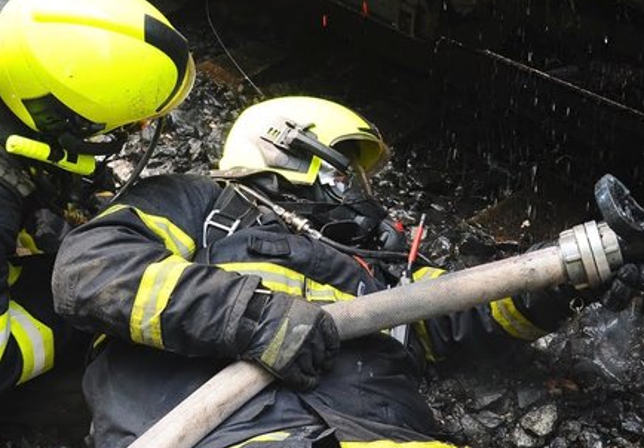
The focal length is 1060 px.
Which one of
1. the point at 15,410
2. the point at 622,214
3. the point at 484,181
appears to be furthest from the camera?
the point at 484,181

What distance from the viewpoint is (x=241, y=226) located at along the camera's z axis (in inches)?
123

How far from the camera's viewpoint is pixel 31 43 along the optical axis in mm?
2931

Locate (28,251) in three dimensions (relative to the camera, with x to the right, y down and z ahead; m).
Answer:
(-0.93, 0.09, 3.54)

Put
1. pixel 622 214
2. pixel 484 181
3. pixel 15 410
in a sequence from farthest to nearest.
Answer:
pixel 484 181
pixel 15 410
pixel 622 214

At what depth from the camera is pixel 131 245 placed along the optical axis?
2.88 metres

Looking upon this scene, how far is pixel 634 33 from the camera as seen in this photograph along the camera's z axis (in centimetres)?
378

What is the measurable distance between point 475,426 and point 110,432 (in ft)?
3.93

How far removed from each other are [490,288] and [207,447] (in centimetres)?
83

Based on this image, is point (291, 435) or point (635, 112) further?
point (635, 112)

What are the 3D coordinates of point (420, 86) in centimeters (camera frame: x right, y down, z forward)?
(48, -67, 512)

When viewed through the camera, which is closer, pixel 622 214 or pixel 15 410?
pixel 622 214

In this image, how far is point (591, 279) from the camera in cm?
269

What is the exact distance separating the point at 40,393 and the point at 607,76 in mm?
2312

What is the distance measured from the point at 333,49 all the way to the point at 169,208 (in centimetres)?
270

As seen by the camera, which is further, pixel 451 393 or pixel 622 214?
pixel 451 393

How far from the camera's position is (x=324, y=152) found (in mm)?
3093

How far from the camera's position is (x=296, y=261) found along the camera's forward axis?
3.06 metres

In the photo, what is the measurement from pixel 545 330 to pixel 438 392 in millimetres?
566

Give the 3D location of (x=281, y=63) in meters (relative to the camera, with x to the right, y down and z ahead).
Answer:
(-0.21, -0.85, 5.64)

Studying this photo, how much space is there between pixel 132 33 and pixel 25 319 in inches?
39.8

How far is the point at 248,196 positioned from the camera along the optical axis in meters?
3.15

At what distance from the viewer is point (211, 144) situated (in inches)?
198
